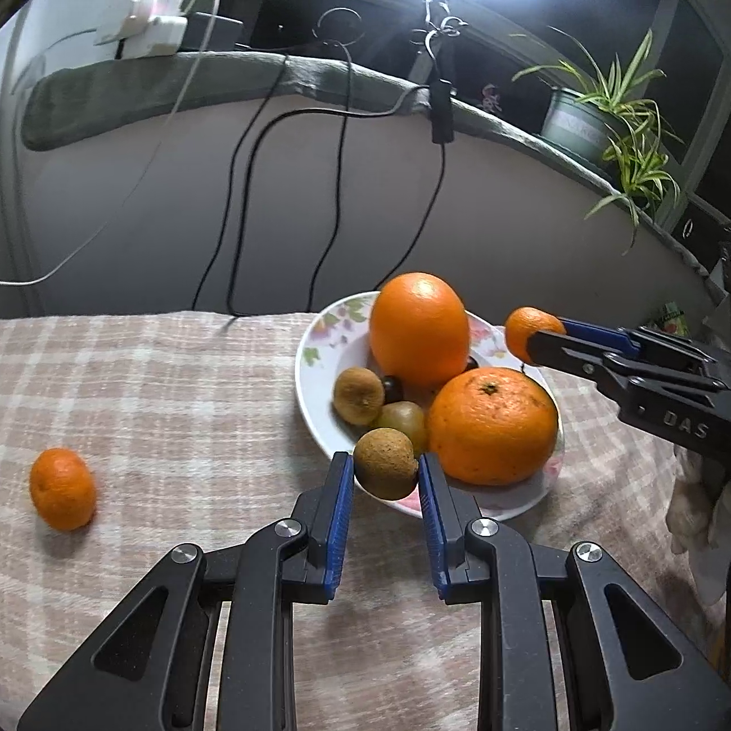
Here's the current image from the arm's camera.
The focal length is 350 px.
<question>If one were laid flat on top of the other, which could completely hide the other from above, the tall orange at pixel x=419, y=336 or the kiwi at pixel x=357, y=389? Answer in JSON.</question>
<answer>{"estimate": "the tall orange"}</answer>
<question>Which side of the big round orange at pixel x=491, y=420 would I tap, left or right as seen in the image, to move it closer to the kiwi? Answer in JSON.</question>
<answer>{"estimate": "right"}</answer>
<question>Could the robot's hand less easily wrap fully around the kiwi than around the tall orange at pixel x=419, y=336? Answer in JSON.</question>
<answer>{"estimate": "no"}</answer>
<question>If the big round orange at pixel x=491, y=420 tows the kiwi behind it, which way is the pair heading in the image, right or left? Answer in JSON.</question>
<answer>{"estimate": "right"}</answer>
